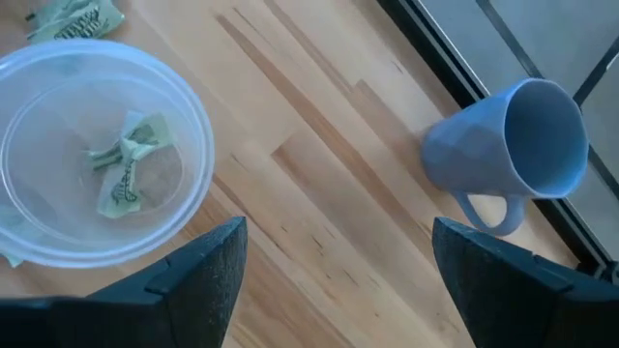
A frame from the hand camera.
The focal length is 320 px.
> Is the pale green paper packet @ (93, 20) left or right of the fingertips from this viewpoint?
Left.
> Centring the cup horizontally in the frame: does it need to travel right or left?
Left.
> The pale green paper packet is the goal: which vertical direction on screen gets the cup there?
Up.
